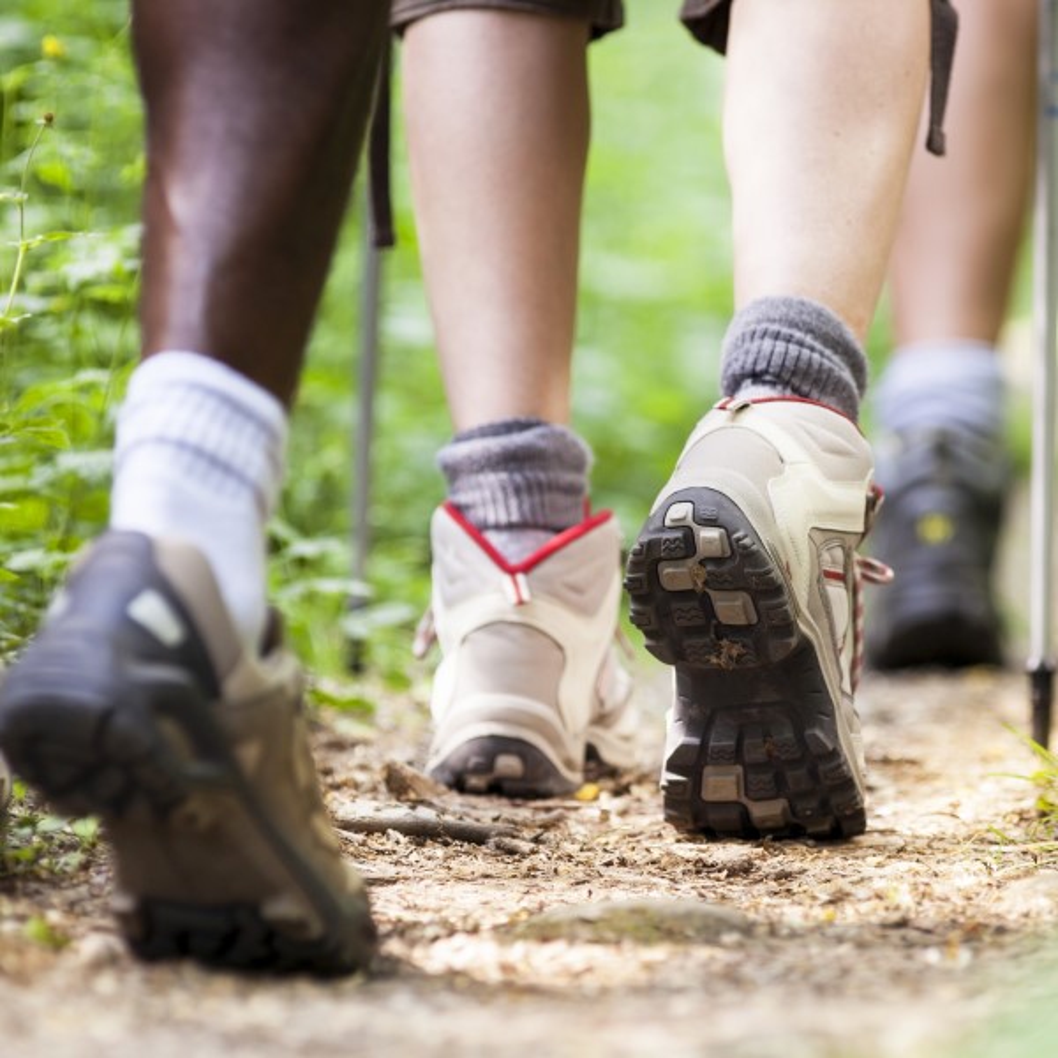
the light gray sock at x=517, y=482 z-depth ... 152 cm
